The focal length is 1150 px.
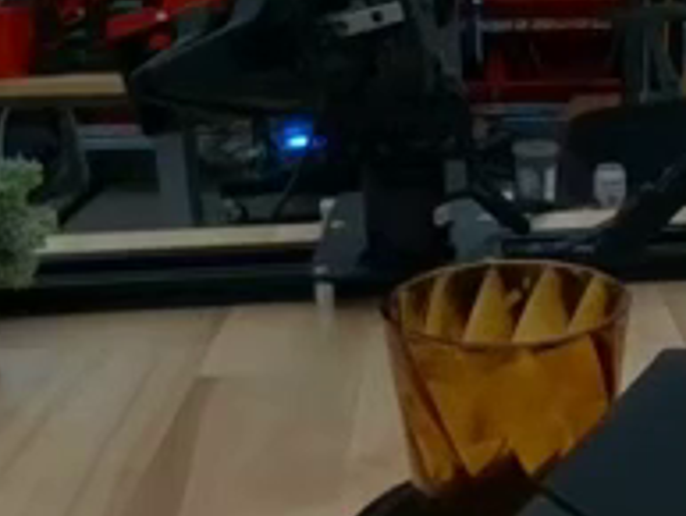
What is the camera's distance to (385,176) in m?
0.757

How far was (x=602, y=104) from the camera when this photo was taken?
2761 millimetres

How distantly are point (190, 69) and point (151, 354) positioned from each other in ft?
0.701

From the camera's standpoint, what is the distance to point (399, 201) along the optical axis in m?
0.756

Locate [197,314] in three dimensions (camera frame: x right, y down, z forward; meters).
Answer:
(-0.085, 0.035, 0.769)

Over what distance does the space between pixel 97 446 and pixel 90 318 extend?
18.6 centimetres

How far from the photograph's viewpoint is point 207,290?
2.575ft

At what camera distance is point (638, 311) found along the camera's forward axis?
0.709 meters

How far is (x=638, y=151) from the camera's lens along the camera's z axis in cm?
239.8

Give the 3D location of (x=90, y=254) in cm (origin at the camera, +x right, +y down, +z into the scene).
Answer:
(-16.3, -0.4, 84.5)

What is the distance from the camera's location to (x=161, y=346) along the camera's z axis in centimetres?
72.1

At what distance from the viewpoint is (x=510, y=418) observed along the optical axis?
0.374 m

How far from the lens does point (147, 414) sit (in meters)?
0.630

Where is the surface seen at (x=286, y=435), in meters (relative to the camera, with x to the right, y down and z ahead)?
(-0.024, 0.086, 0.590)

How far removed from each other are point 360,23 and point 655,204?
0.285 m
